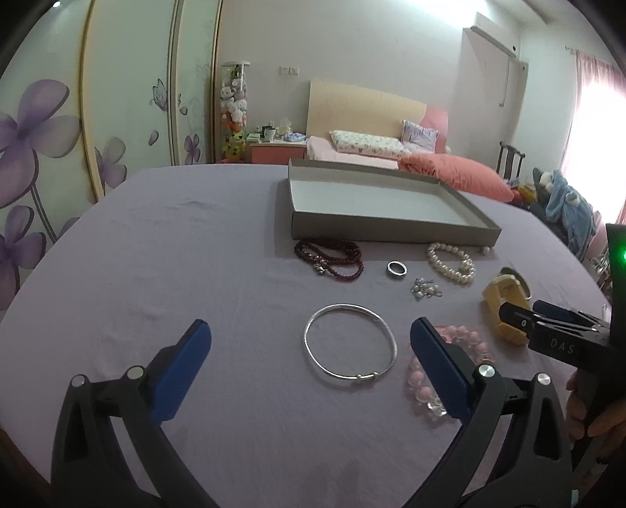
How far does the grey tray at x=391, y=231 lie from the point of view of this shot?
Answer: 27.1 cm.
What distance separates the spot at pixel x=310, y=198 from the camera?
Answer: 35.3 cm.
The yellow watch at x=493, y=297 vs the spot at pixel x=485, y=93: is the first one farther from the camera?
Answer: No.
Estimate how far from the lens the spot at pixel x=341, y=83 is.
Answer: 179.2 cm.
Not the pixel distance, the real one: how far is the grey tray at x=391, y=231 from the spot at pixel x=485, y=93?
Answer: 307.7 cm.
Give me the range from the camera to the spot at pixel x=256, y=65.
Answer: 161.3 cm.
